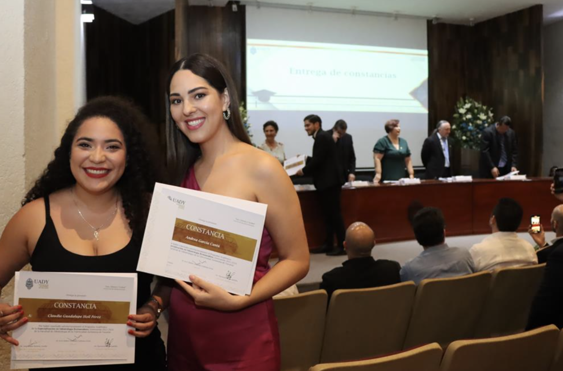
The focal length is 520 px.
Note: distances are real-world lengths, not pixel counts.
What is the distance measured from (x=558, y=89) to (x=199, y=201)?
1110 centimetres

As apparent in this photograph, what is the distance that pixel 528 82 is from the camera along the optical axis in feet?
32.9

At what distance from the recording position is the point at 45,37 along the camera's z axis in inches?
94.7

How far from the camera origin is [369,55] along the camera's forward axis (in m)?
9.83

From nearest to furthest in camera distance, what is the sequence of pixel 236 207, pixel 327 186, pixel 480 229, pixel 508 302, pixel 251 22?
pixel 236 207
pixel 508 302
pixel 327 186
pixel 480 229
pixel 251 22

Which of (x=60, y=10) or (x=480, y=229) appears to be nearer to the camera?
(x=60, y=10)

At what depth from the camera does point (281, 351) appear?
2.44 metres

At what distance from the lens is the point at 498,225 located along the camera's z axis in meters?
3.30

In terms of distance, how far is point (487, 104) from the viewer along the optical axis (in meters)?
10.9

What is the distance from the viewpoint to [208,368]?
1.47m

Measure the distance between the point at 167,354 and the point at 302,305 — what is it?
2.84 ft

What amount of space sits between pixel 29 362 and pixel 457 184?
21.1 ft

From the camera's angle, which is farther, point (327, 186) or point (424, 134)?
point (424, 134)

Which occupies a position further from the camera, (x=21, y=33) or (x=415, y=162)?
(x=415, y=162)

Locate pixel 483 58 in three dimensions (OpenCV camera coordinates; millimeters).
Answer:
(4277, -2690, 10930)

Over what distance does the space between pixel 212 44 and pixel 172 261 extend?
8.14 meters

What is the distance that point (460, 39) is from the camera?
35.8ft

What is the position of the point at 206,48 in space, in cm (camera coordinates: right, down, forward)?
(-130, -240, 902)

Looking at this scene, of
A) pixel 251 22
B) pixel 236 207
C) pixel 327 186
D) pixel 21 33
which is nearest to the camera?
pixel 236 207

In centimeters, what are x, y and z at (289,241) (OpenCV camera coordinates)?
(2, 16, 150)

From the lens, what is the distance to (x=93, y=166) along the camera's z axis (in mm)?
1446

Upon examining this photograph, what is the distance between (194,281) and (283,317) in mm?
1049

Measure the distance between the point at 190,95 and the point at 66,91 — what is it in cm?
181
